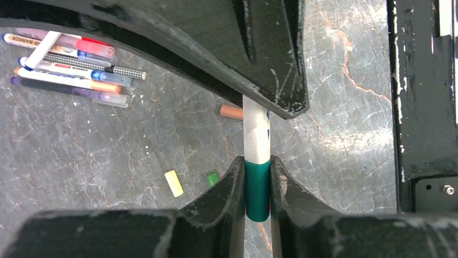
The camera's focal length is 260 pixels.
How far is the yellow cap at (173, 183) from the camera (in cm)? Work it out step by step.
Physical size ≈ 3.1 cm
Edge pixels: (169, 172), (179, 195)
Size in pixels = √((179 − 169)² + (195 − 172)²) = 25 px
Depth = focal length × physical size / size in pixels = 260 × 3.1 / 25 = 32.2 cm
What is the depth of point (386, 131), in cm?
29.9
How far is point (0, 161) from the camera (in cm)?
32.9
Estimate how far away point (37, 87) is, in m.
0.308
